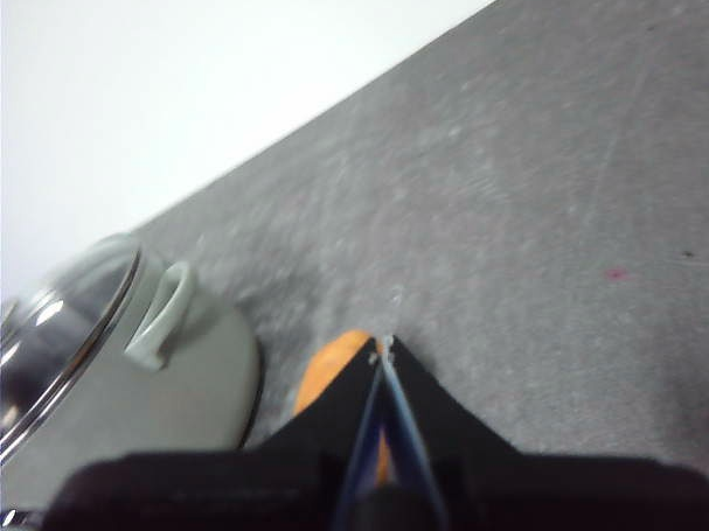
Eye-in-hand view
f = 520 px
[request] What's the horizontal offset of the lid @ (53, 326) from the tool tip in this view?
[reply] It comes to 0.29 metres to the left.
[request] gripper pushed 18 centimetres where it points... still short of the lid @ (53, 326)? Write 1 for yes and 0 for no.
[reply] 1
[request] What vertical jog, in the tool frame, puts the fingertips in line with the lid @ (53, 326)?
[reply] The gripper should go 0.16 metres down.
